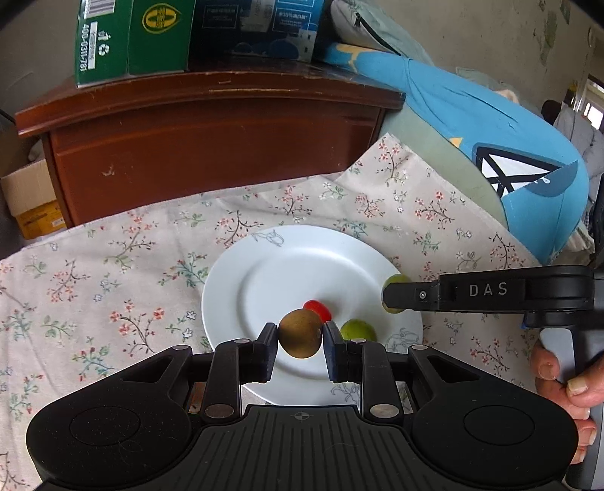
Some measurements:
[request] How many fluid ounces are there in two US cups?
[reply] 16 fluid ounces
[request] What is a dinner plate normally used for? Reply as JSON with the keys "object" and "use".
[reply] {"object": "dinner plate", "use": "holding and serving food"}
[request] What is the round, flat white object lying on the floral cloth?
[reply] A plate
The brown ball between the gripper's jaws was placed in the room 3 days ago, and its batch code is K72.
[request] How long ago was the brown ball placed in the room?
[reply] 3 days ago
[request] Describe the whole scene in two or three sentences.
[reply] A black gripper is working over a cloth with a flower pattern, where small round items sit on and around some tableware. Behind it is a piece of reddish-brown wooden furniture with boxes on top. Soft blue items lie to the right, and a hand is visible at the right edge.
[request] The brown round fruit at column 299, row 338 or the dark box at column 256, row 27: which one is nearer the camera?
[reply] the brown round fruit
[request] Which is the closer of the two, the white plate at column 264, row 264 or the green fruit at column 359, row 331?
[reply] the green fruit
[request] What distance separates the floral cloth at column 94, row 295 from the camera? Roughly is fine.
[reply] 216 mm
